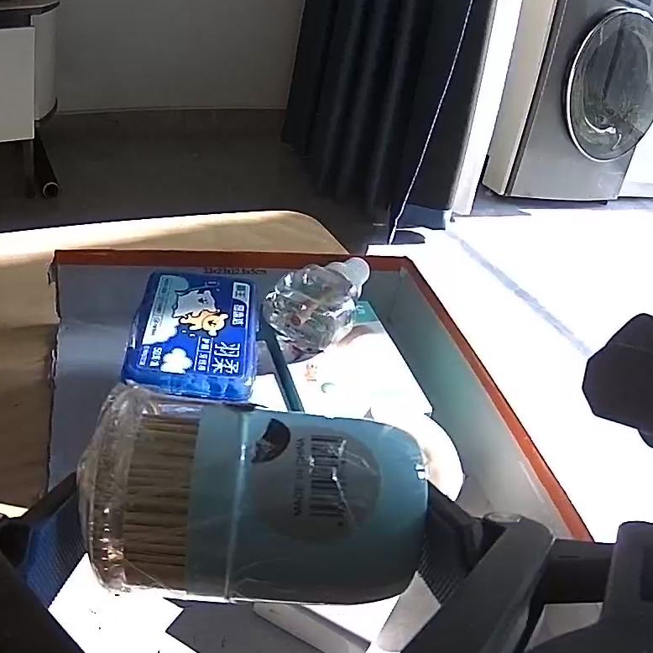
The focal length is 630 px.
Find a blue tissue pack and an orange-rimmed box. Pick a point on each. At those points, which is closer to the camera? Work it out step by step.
Blue tissue pack: at (195, 332), depth ≈ 28.1 cm
Orange-rimmed box: at (451, 373), depth ≈ 33.3 cm
Compare the depths: 28.1 < 33.3
Closer: blue tissue pack
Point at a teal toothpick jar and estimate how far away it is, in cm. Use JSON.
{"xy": [258, 500], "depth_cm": 11.3}
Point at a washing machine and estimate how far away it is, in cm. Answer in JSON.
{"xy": [611, 80], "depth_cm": 145.9}
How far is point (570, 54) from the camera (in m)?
1.365
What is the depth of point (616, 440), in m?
0.923
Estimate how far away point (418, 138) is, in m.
1.146
